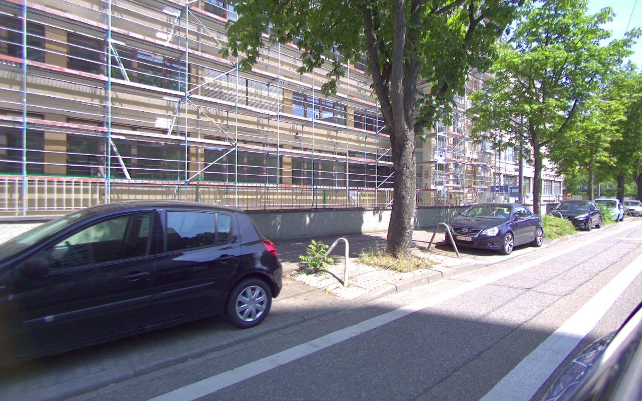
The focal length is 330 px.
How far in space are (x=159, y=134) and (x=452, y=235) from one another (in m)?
12.8

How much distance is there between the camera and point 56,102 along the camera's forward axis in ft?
44.7

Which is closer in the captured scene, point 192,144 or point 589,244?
point 589,244

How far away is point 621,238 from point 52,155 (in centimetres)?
2245

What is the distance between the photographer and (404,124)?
712cm

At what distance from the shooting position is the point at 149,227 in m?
3.42

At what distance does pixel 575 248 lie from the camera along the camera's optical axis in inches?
401

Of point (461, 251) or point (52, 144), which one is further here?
point (52, 144)

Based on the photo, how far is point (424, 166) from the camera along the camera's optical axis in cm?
2658

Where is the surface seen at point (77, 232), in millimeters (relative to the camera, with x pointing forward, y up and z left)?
(3031, -311, 2188)

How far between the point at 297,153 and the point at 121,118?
913 cm

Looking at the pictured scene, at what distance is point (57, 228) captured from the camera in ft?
10.3

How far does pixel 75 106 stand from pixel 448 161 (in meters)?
25.5

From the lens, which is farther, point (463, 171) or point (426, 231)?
point (463, 171)

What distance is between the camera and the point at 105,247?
171 inches

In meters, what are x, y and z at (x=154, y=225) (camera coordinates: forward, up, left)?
(3.45, -0.29, 1.68)

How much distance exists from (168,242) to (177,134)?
51.0 feet

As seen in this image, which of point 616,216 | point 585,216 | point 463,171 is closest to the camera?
point 585,216

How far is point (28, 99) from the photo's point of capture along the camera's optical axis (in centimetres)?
1307

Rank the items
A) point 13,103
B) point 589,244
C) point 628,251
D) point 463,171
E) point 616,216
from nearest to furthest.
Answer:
point 628,251 < point 589,244 < point 13,103 < point 616,216 < point 463,171

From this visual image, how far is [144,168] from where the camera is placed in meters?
21.8

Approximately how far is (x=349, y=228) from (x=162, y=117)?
1090 centimetres

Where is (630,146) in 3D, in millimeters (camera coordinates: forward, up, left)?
(25243, 3657, -23863)
